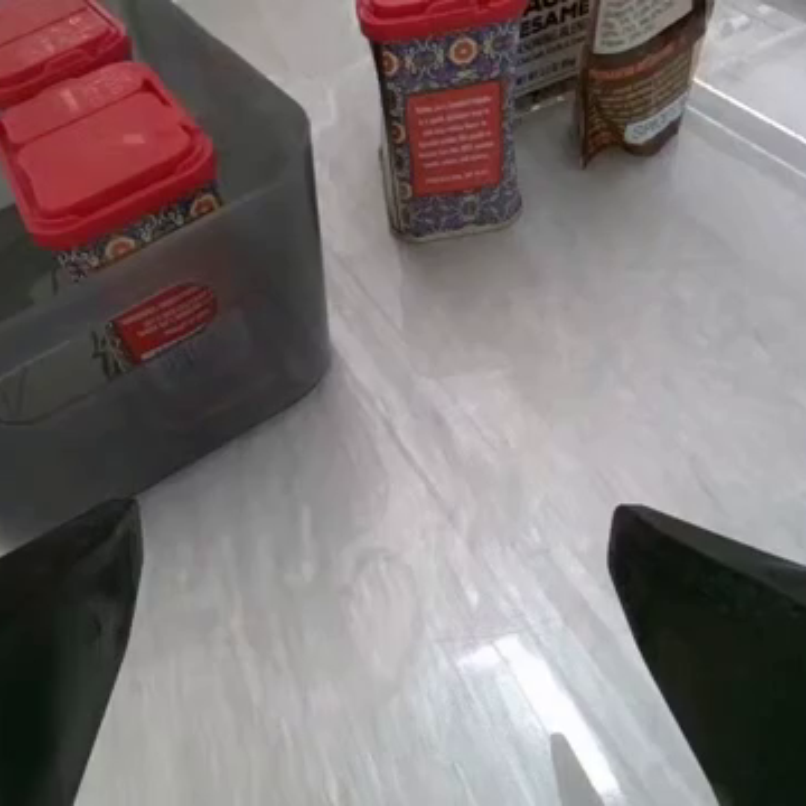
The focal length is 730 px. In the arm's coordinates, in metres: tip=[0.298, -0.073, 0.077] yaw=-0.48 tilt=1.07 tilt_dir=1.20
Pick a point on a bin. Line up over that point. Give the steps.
Bin: pixel (148, 381)
Where the gripper would land: (421, 713)
Error right in the picture ≈ -0.060 m
Error up in the picture ≈ 0.071 m
Picture right, in the arm's axes = (cos(yaw), sin(yaw)) = (cos(-0.48), sin(-0.48)) = (0.887, -0.462)
Picture up, in the arm's axes = (-sin(yaw), cos(yaw)) = (0.462, 0.887)
Move = error right × picture right + error up × picture up = -0.060 × (0.887, -0.462) + 0.071 × (0.462, 0.887) = (-0.020, 0.091) m
Goal = tip + move = (0.298, -0.073) + (-0.020, 0.091) = (0.278, 0.018) m
Length of the move = √((-0.020)² + 0.091²) = 0.093 m
Lined up before the move (within 0.02 m)? 0.093 ≥ 0.02, so no
